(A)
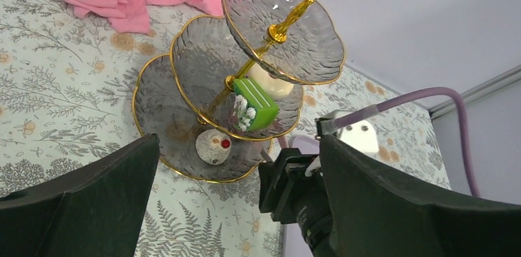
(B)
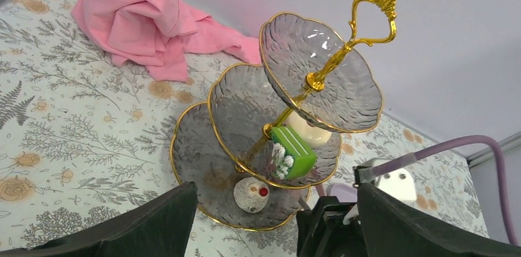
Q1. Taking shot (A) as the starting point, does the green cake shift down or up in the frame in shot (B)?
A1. Down

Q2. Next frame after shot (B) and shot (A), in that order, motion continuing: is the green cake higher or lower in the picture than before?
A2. Higher

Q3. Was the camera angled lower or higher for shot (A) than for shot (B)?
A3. Lower

